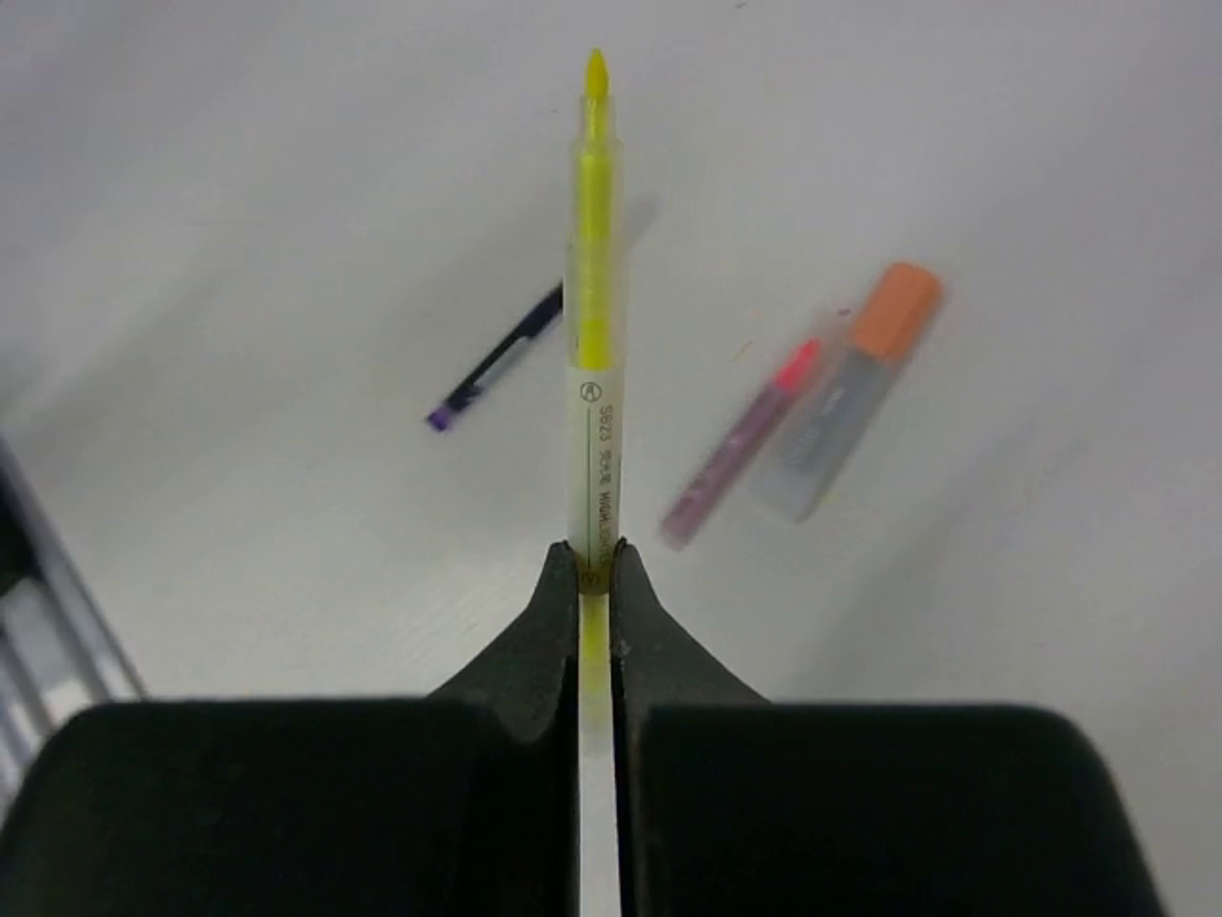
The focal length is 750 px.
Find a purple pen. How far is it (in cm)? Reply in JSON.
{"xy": [701, 495], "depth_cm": 30.3}
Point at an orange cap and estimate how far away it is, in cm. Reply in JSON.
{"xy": [902, 304], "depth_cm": 29.9}
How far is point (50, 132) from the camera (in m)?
0.44
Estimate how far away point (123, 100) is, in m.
0.44
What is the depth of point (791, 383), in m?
0.31
